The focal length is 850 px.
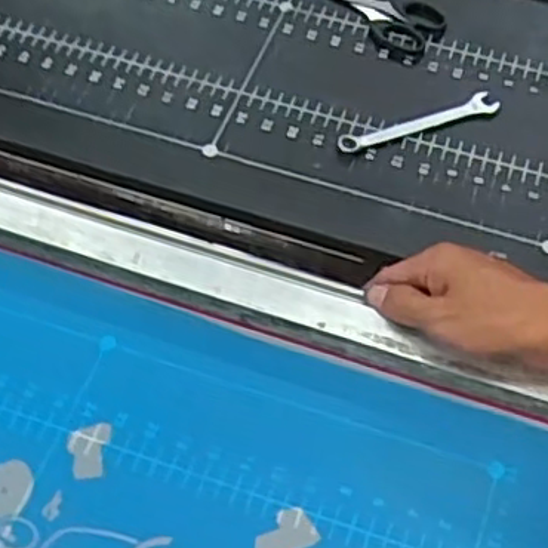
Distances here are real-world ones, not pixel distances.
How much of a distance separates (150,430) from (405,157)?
26.8 centimetres

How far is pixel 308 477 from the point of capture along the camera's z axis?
19.49 inches

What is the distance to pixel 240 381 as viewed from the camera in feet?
1.72

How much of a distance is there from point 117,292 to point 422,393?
0.678ft

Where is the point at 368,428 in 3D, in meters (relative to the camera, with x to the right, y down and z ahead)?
(0.057, 0.093, 0.509)

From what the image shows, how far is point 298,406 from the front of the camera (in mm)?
516

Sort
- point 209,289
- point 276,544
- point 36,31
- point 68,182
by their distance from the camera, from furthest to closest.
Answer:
point 36,31
point 68,182
point 209,289
point 276,544

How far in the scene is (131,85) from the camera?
66.6cm

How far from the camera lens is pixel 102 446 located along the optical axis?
511 mm

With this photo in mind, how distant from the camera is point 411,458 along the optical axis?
1.636 ft

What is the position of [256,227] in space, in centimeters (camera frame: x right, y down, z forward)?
(-1.1, -3.3, 60.2)

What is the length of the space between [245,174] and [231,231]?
0.146 feet

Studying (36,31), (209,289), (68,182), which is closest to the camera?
(209,289)

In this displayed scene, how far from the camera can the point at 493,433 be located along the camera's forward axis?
0.51m

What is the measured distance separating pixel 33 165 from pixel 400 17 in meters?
0.31

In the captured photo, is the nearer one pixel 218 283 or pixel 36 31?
pixel 218 283

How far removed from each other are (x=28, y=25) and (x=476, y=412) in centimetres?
47.5

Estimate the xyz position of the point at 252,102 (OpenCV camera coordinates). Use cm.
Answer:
(-1.6, -13.0, 65.2)

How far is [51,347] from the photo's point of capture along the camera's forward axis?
21.46 inches

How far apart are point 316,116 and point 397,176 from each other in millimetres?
84

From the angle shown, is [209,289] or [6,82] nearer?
[209,289]

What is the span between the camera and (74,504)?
0.49m

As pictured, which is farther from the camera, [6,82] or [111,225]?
[6,82]
